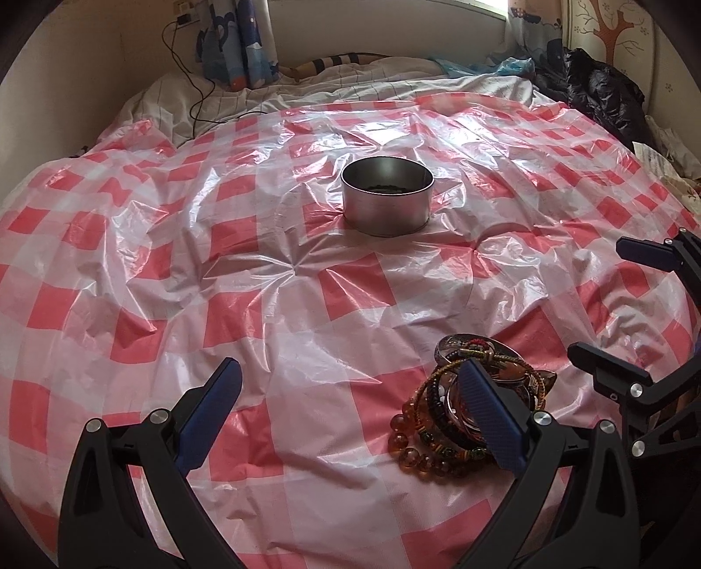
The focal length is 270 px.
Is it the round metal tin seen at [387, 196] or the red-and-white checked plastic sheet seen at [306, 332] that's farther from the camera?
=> the round metal tin
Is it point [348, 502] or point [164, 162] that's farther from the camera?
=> point [164, 162]
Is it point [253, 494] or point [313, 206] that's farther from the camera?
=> point [313, 206]
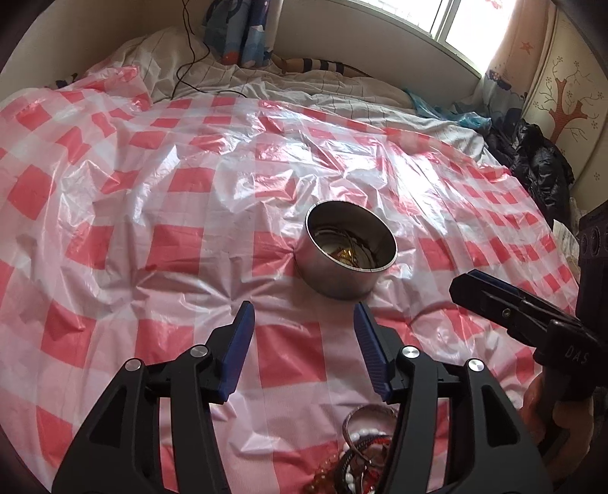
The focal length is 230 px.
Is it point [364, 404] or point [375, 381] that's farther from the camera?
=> point [364, 404]
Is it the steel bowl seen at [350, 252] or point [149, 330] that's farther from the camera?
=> the steel bowl seen at [350, 252]
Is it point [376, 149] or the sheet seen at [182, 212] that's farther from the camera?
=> point [376, 149]
